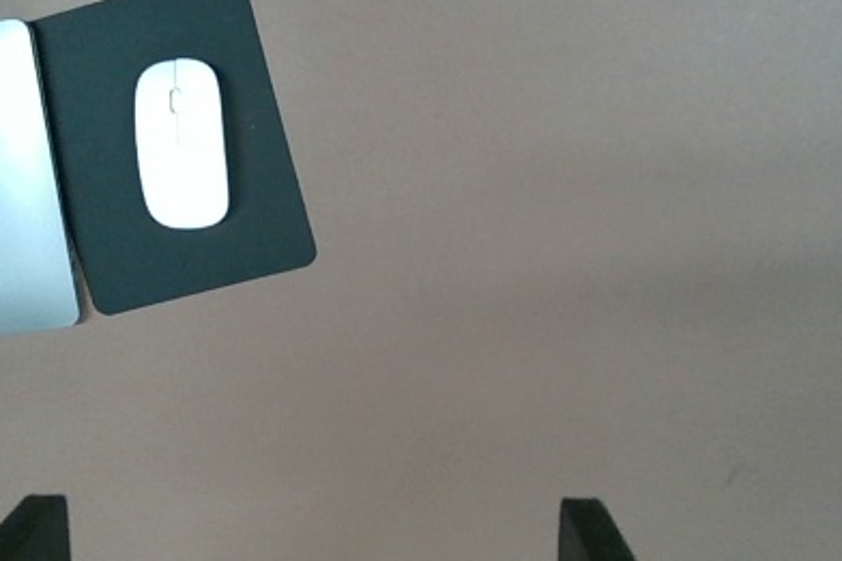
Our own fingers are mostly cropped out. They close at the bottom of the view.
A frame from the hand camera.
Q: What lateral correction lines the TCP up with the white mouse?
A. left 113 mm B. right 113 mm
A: A
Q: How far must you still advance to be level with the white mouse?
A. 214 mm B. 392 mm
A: B
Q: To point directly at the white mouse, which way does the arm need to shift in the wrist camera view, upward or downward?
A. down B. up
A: B
